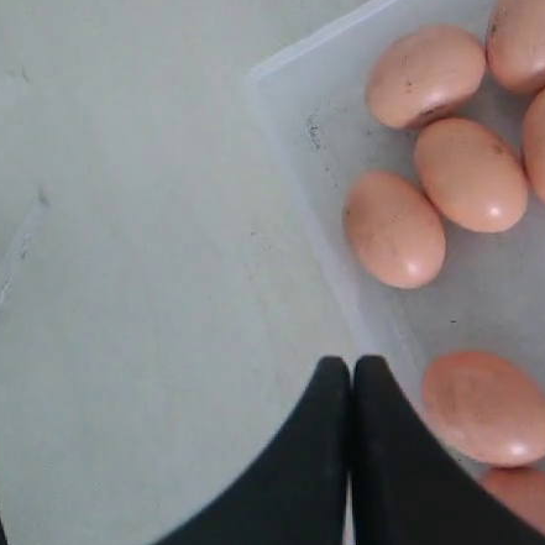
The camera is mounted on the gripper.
<question>The pinkish-brown oval egg at x=471, y=173: how wide? Answer in centimeters. Number only.</question>
<answer>3.9</answer>
<question>What would the pinkish-brown oval egg at x=471, y=173 measure tip to tip? Answer in centimeters. Number only.</question>
<answer>5.6</answer>
<question>Give the depth of the pinkish-brown oval egg at x=471, y=173 relative to the camera. Answer in centimeters. Number only.</question>
<answer>26.0</answer>
